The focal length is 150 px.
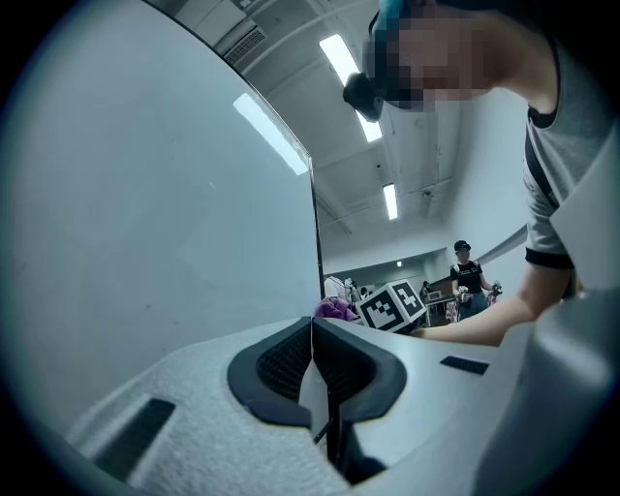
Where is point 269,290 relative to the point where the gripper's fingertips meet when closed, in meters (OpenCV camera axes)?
(-0.074, 0.019, 0.122)

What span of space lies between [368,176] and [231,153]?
3.05 m

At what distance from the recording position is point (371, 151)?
7.003ft

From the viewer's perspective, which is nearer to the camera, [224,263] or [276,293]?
[224,263]

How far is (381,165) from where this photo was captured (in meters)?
2.38

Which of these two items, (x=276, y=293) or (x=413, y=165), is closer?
(x=276, y=293)

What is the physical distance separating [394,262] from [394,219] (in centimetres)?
126.5

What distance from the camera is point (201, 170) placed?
0.16 m

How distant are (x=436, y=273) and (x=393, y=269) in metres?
1.29

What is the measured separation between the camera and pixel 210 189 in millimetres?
175

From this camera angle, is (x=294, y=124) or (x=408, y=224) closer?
(x=294, y=124)

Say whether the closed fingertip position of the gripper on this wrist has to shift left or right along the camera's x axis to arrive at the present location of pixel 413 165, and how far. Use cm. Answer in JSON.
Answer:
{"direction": "right", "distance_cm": 194.1}

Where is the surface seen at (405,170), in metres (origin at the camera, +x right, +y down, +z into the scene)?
(1.837, -1.470, 2.331)

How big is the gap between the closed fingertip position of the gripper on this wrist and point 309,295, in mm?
217

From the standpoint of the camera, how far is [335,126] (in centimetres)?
177.5

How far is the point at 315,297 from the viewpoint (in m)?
0.34

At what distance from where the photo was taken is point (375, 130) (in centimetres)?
129.6

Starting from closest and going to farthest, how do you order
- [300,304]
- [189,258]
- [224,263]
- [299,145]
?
[189,258] < [224,263] < [300,304] < [299,145]

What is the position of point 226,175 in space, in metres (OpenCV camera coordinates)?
(-0.132, -0.112, 0.201)

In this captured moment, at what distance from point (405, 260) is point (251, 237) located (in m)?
4.54

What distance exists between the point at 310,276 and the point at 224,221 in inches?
8.87

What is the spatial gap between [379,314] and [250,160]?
0.35 m

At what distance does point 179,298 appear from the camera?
118 millimetres

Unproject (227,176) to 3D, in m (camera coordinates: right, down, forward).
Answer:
(-0.131, -0.111, 0.203)

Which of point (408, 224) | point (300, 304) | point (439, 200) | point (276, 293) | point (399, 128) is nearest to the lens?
point (276, 293)

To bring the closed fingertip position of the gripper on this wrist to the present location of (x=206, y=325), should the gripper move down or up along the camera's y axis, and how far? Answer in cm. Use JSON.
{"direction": "down", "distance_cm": 3.7}

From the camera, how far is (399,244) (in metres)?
3.76
